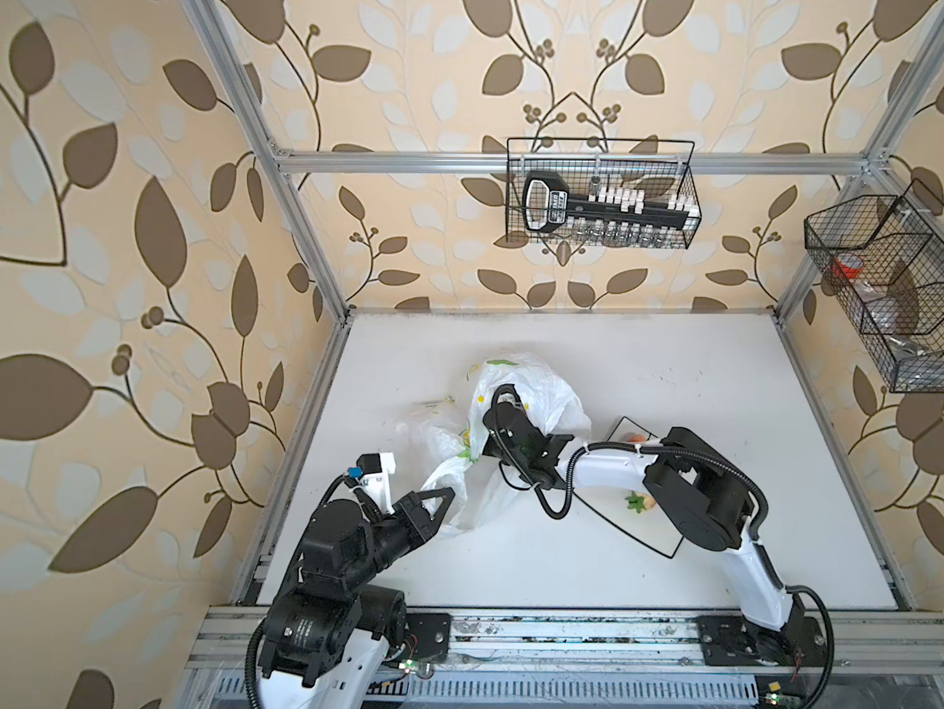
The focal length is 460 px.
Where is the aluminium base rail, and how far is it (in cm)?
(495, 656), 74.0 cm
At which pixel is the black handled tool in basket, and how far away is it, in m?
(548, 204), 0.859 m
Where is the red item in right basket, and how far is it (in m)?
(846, 271), 0.906 m
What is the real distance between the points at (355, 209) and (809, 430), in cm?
111.3
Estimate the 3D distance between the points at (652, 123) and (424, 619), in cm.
97.8
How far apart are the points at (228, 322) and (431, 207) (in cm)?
46.8
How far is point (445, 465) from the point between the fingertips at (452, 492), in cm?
4.8
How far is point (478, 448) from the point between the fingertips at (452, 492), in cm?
8.7
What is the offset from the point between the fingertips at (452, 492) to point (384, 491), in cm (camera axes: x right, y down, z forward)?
-8.2, -2.2, -7.0
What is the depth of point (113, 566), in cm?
61.0
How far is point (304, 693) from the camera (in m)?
0.467
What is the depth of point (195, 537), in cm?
75.7
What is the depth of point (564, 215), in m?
0.876
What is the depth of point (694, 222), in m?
0.854
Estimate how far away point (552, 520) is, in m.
0.666
